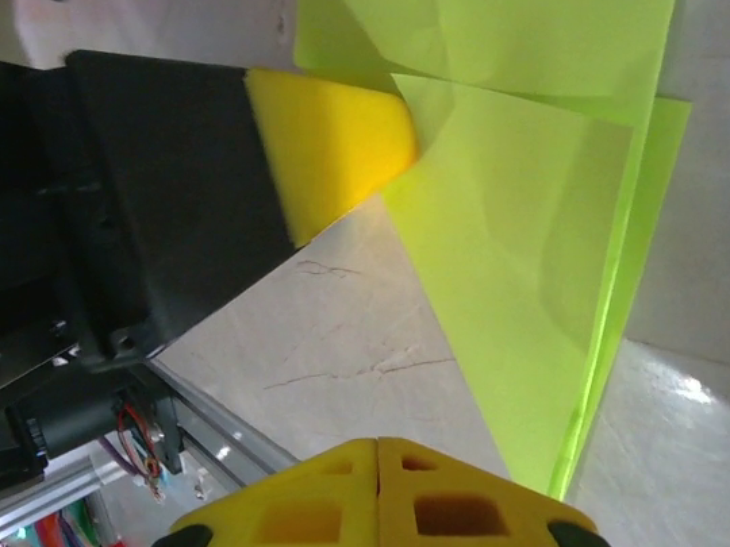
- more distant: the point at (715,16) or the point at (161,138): point at (161,138)
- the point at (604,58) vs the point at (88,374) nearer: point at (604,58)
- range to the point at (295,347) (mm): 197
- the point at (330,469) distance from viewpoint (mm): 80
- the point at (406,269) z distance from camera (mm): 139
